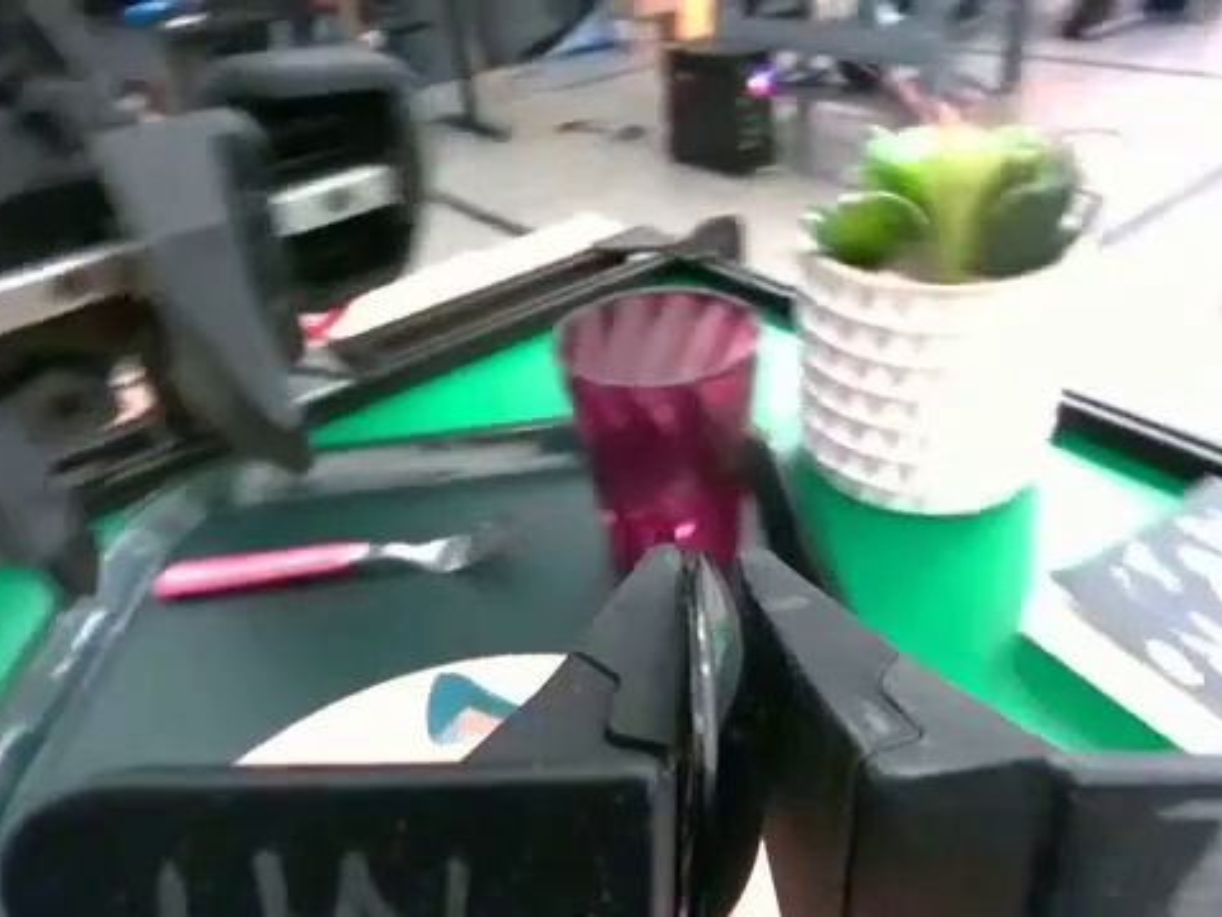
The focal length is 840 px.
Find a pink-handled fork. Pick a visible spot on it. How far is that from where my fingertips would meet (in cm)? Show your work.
Where the fingertips would meet: pixel (728, 595), depth ≈ 10.9 cm
Pink-handled fork: pixel (311, 561), depth ≈ 40.6 cm
Forward = object depth - fingertip depth = 40.6 - 10.9 = 29.7 cm
Right of the fingertips ≈ -17.5 cm
Down from the fingertips ≈ 3.5 cm
Straight-line distance = √(forward² + right² + down²) = √(29.7² + (-17.5)² + 3.5²) = 34.6 cm
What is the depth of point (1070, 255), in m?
0.35
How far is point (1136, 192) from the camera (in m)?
2.85
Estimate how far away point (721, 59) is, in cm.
316.0
